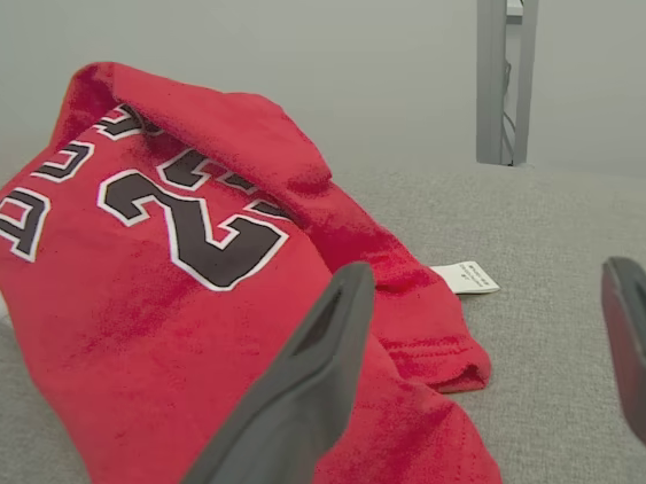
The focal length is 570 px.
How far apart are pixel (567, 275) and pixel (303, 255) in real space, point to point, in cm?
14.2 cm
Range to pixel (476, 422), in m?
0.221 m
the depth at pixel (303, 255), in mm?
269 mm
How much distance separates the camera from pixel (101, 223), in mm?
260 mm
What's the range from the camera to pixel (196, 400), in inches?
8.9 in
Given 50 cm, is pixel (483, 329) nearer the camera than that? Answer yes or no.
yes
